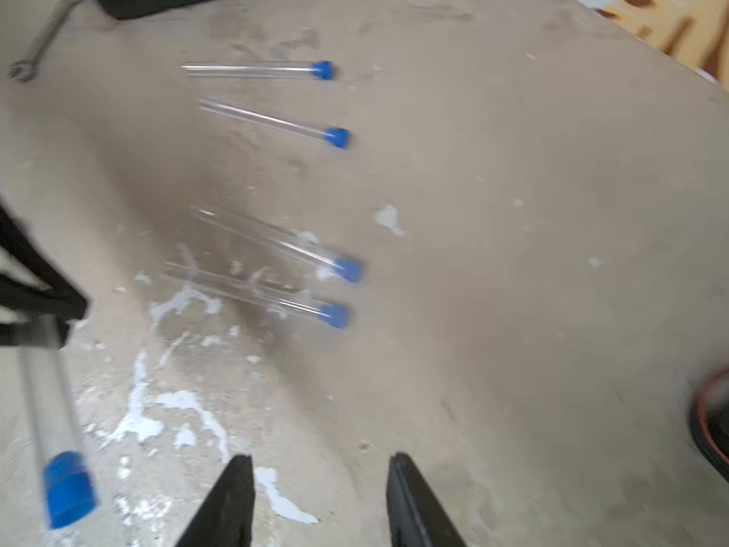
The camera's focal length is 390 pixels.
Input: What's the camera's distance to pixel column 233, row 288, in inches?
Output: 12.2
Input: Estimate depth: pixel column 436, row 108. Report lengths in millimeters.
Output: 383
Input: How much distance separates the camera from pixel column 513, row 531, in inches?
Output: 10.5
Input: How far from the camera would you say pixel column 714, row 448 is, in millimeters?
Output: 277
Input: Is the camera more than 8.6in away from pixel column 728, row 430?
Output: yes
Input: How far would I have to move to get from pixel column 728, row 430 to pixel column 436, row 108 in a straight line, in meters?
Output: 0.307
